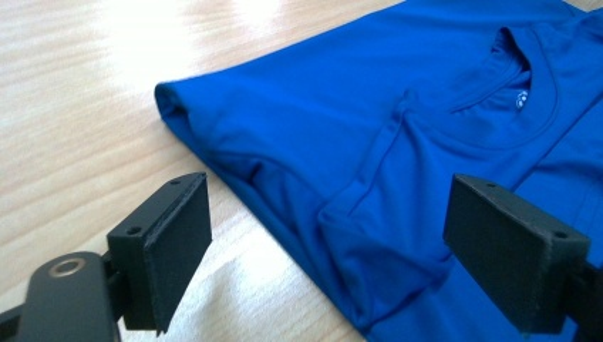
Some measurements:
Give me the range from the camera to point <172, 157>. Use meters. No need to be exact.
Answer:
0.15
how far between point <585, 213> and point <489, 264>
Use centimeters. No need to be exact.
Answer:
11
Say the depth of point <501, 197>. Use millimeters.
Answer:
79
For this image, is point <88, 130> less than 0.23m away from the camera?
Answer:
yes
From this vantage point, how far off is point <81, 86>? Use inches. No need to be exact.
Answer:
7
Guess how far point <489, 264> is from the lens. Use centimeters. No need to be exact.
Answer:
8
